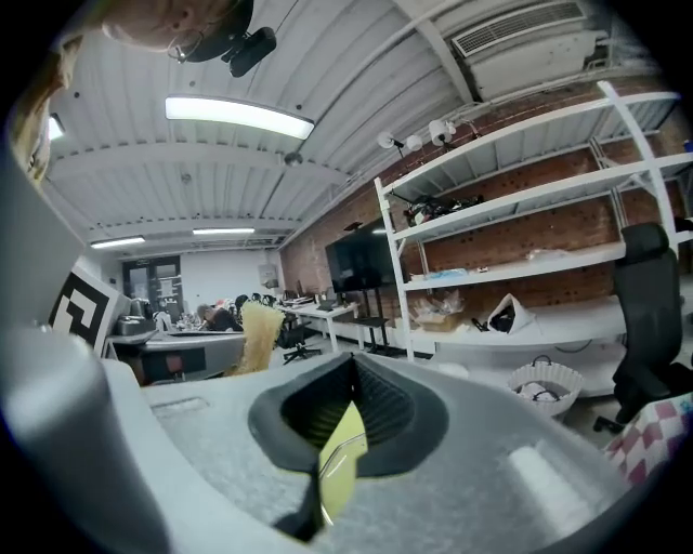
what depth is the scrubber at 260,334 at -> 0.5 ft
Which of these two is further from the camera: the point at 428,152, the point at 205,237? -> The point at 205,237
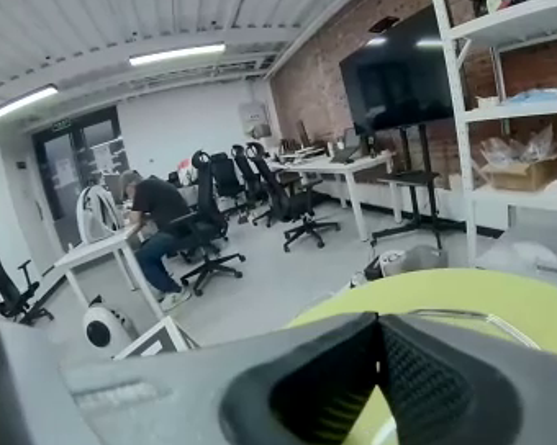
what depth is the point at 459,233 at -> 5.7 ft
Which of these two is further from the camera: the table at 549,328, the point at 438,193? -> The point at 438,193
